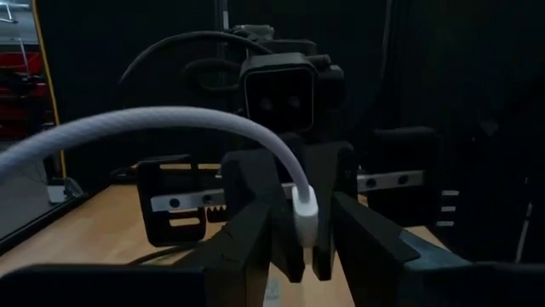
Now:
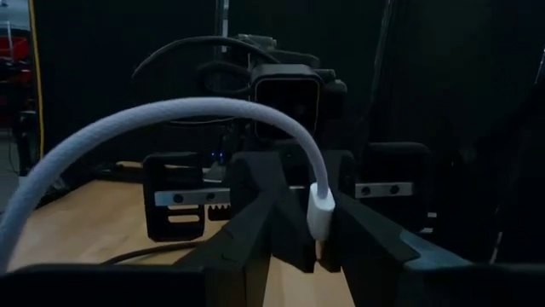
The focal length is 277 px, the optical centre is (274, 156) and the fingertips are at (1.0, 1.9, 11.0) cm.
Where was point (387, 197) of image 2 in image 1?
[395, 188]
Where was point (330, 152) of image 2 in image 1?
[328, 145]
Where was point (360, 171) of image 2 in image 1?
[366, 162]
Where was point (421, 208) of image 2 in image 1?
[434, 200]
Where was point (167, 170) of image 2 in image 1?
[162, 175]
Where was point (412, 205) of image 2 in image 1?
[424, 195]
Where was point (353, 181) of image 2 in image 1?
[355, 174]
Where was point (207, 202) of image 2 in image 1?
[204, 204]
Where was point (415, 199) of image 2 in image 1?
[428, 188]
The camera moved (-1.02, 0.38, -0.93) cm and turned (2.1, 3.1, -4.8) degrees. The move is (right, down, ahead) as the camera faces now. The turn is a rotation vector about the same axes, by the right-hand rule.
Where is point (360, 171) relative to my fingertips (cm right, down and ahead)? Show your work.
In image 1: (366, 162)
Lens distortion: small
Without the rotation = (366, 162) rotated by (-2.1, -3.1, 4.8) degrees = (349, 179)
Parallax in x = 349 - 360 = -11 px
Pixels from centre = 349 - 274 = 75 px
Depth = (focal length * move right - pixels from centre * move ahead) / parallax = (277 * (-1.02) - 75 * (-0.93)) / (-11) = (-282.54 - (-69.75)) / (-11) = -212.79 / (-11) = 19.3 cm
Right of the camera = (x - centre x) * depth / focal length = (360 - 274) * 19.3 / 277 = 6.0 cm
Down from the camera = (y - centre y) * depth / focal length = (171 - 156) * 19.3 / 277 = 1.0 cm
Offset = (right, down, depth) - fingertips = (6.0, 1.0, 19.3) - (1.0, 1.9, 11.0) = (5.0, -0.9, 8.3) cm
Between the fingers? no
